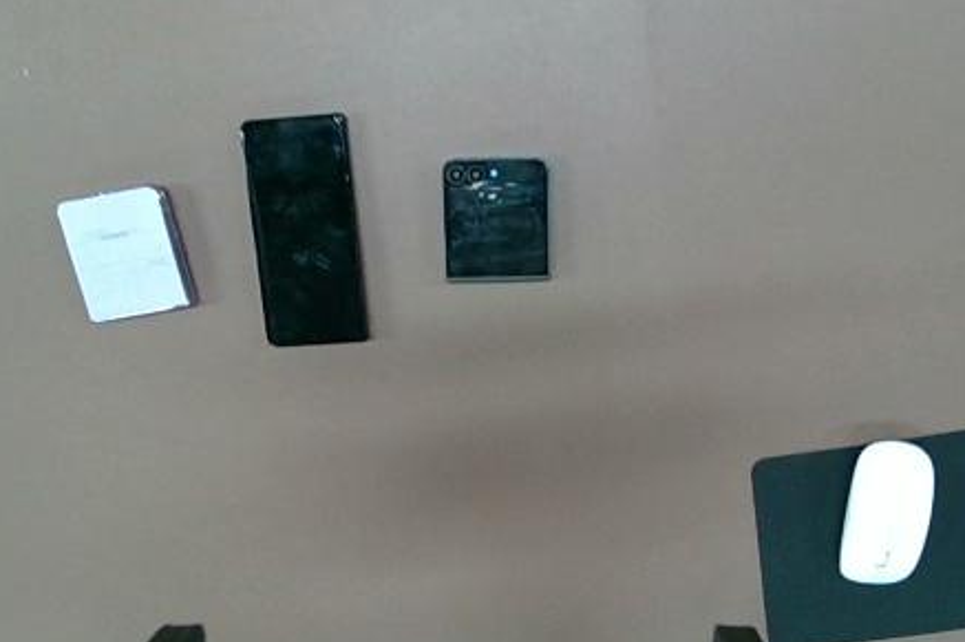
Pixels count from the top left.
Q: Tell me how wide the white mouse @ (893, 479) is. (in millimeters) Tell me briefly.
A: Something like 57 mm.
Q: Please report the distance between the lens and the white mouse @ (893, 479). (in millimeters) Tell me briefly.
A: Roughly 609 mm.
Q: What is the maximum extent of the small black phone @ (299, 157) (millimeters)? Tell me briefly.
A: Roughly 154 mm at its longest.
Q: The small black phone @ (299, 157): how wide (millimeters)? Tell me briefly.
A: Around 71 mm, I'd say.
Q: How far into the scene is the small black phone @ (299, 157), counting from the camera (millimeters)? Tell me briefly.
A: 575 mm or so.
